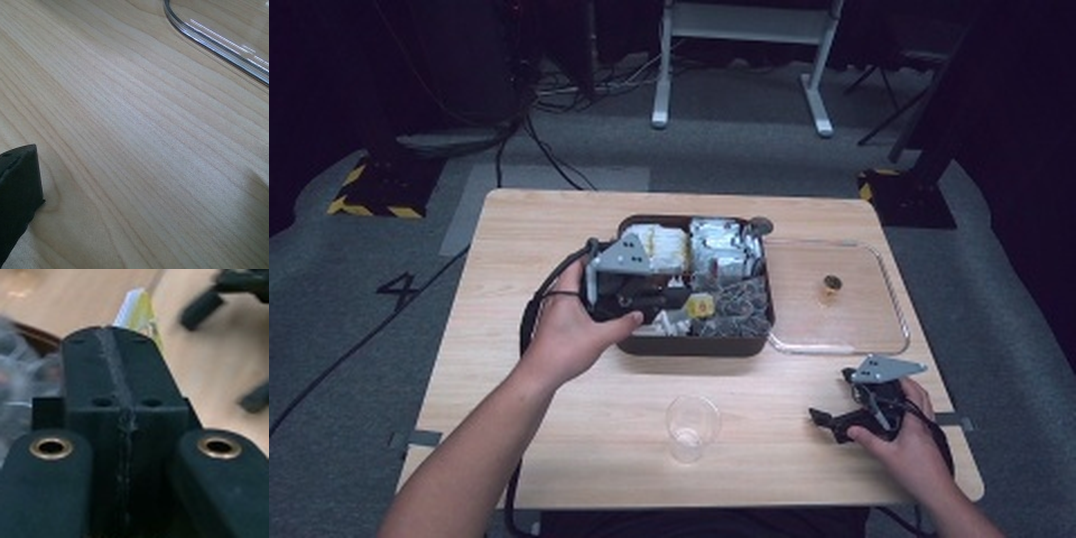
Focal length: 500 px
Which lies at a shorter distance from the camera: pixel (198,339) or pixel (221,440)?
a) pixel (198,339)
b) pixel (221,440)

b)

Which lies at a shorter distance from the camera: pixel (207,516) or pixel (185,369)?
a) pixel (185,369)
b) pixel (207,516)

b)

is the camera less than 0.3 m away from pixel (258,327)
a) Yes
b) No

b)

Give me the depth of pixel (182,336).
a) 0.288 m
b) 0.125 m
c) 0.190 m
d) 0.436 m

d)

